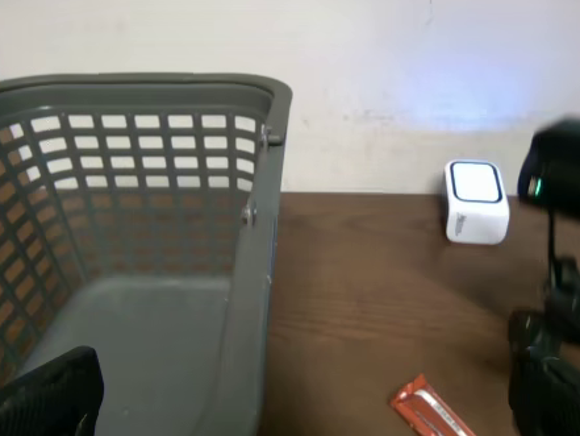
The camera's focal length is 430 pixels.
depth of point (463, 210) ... 0.62m
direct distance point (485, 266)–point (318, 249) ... 0.24m
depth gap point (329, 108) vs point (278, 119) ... 0.38m
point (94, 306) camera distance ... 0.52m
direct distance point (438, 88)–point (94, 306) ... 0.58m
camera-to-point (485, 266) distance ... 0.59m
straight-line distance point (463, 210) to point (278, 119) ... 0.40m
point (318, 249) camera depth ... 0.64m
